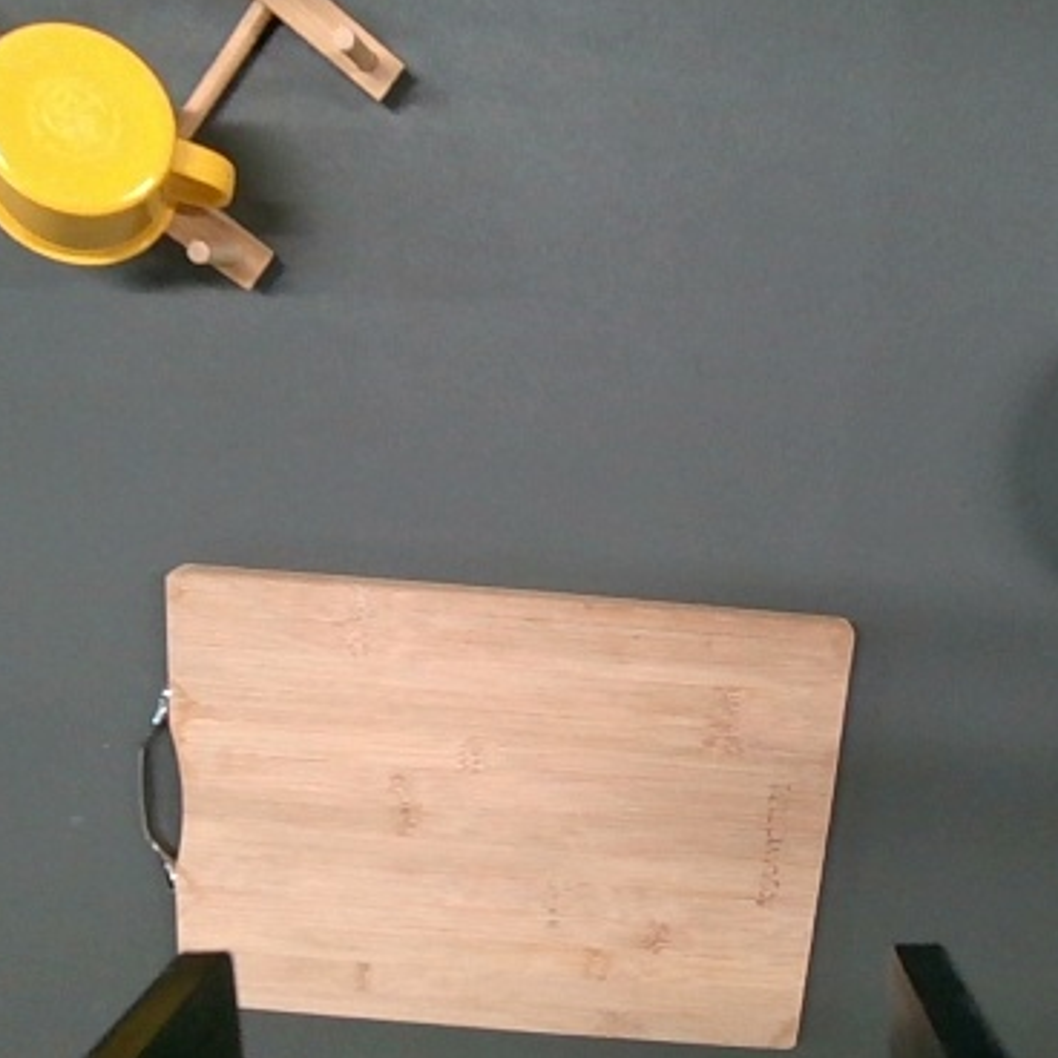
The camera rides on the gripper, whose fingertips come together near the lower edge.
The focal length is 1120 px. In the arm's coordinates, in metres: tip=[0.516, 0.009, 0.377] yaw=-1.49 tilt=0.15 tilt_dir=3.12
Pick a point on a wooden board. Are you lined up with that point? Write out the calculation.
Wooden board: at (478, 809)
Spot straight below the gripper: (628, 544)
Gap right in the picture ≈ -0.077 m
Gap up in the picture ≈ -0.132 m
Picture right, in the arm's axes = (cos(yaw), sin(yaw)) = (cos(-1.49), sin(-1.49)) = (0.081, -0.997)
Picture up, in the arm's axes = (-sin(yaw), cos(yaw)) = (0.997, 0.081)
Move = gap right × picture right + gap up × picture up = -0.077 × (0.081, -0.997) + (-0.132) × (0.997, 0.081) = (-0.138, 0.066) m
New position = tip + move = (0.516, 0.009) + (-0.138, 0.066) = (0.378, 0.075) m
Length of the move = √((-0.138)² + 0.066²) = 0.153 m
Lined up (within 0.02 m)? 0.153 ≥ 0.02, so no
